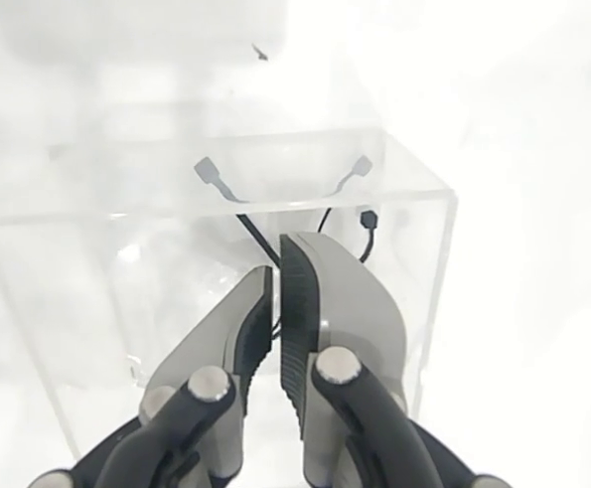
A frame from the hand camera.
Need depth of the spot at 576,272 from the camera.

about 153 mm

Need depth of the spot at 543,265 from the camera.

about 151 mm

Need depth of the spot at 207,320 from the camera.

about 102 mm

